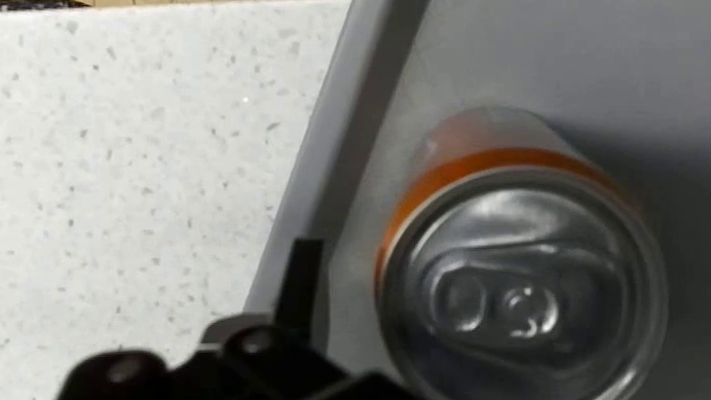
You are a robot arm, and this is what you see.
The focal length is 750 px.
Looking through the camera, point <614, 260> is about 0.136 m away.
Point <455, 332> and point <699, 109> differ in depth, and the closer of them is point <455, 332>.
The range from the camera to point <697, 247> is 0.237 m.
